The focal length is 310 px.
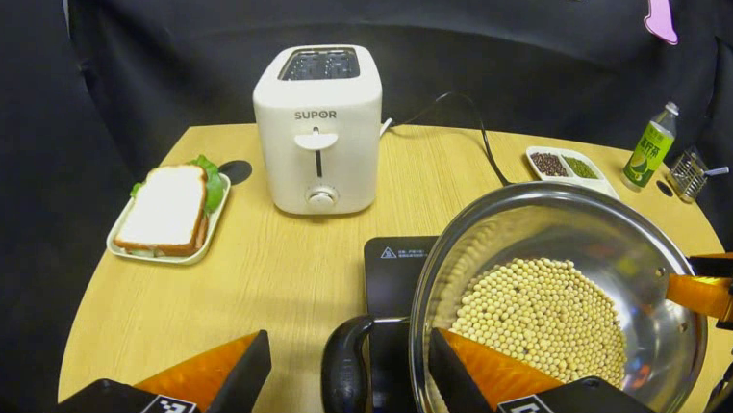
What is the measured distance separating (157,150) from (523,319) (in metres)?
0.661

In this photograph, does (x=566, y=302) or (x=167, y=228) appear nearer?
(x=566, y=302)

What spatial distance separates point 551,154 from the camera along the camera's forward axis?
0.443 meters

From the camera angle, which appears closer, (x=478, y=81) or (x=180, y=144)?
(x=180, y=144)

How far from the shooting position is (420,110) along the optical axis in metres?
0.523

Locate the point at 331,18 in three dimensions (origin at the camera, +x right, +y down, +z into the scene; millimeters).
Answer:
(-52, -332, 391)

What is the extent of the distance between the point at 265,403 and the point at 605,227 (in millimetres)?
321

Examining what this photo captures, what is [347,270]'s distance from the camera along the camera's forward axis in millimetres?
281

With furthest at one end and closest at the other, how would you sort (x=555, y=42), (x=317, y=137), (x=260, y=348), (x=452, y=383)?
(x=555, y=42) > (x=317, y=137) > (x=260, y=348) > (x=452, y=383)

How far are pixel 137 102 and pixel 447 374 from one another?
2.087 feet

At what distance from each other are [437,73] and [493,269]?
409 millimetres

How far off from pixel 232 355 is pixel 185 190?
24.1cm

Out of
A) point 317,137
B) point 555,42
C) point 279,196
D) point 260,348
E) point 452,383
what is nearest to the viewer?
point 452,383

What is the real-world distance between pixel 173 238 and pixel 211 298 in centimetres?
7.4

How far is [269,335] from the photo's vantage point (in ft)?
0.736

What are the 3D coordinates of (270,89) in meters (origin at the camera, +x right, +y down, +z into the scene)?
(-0.081, -0.114, 0.233)

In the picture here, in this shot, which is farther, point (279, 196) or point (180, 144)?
point (180, 144)

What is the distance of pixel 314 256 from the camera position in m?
0.290

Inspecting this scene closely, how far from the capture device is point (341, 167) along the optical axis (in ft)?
0.907

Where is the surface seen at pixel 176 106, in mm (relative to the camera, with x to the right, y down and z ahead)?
(-344, -208, 451)

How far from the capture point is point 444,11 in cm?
39.5

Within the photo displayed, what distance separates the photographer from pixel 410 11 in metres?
0.393

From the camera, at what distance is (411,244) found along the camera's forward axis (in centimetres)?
25.6
